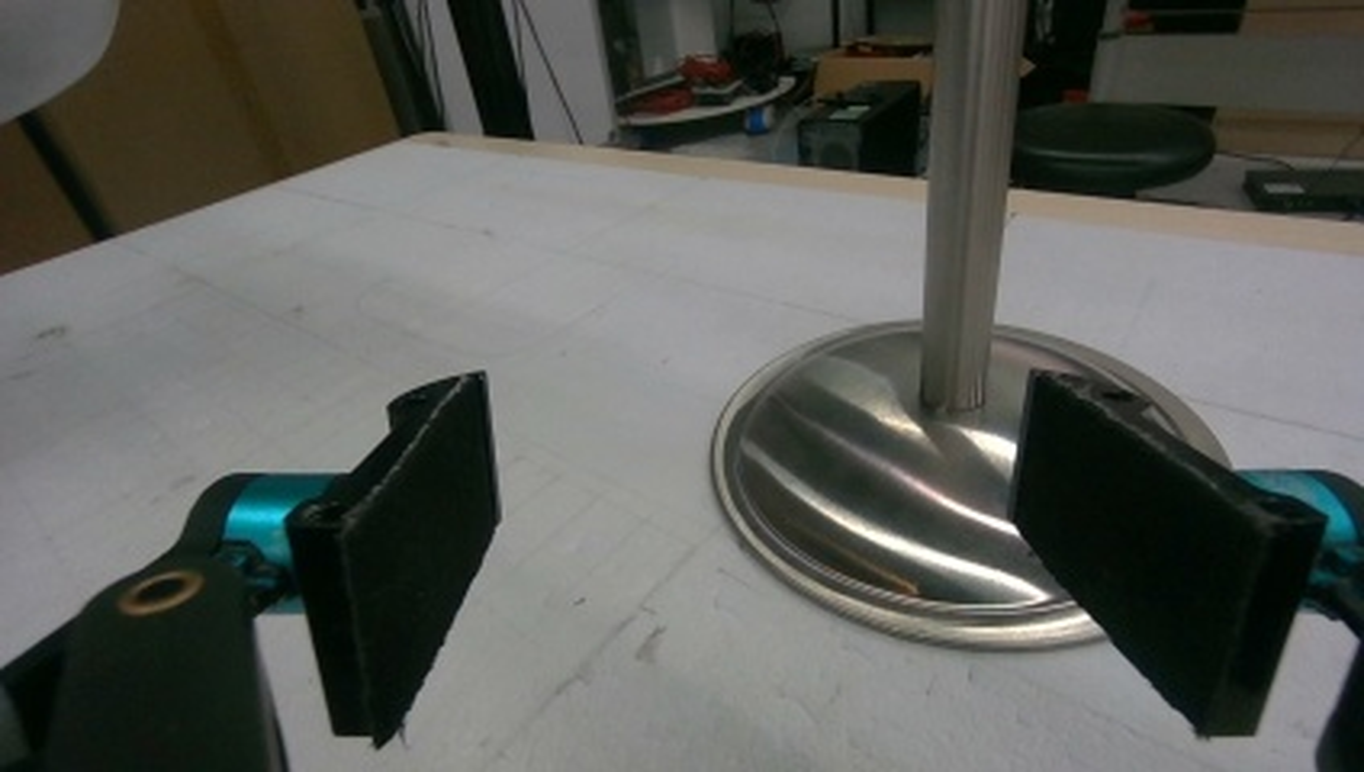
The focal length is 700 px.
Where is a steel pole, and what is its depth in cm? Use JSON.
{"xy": [979, 46], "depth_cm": 15.4}
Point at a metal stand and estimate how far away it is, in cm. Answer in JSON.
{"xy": [870, 426], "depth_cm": 22.0}
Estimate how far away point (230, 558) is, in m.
0.07
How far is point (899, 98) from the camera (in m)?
1.74
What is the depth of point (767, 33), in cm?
291.9
